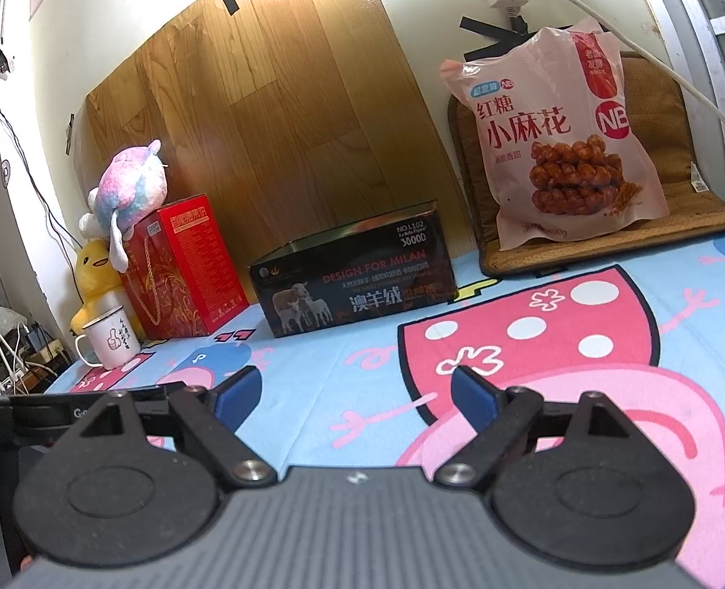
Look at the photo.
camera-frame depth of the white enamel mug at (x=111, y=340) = 44.6 cm
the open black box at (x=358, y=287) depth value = 32.3 cm
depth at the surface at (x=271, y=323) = 36.0 cm
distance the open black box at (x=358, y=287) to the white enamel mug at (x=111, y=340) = 42.1 cm
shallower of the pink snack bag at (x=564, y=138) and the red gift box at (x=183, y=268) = the pink snack bag
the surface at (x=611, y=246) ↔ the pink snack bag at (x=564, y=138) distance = 11.8 cm
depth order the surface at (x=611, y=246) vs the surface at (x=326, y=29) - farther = the surface at (x=326, y=29)
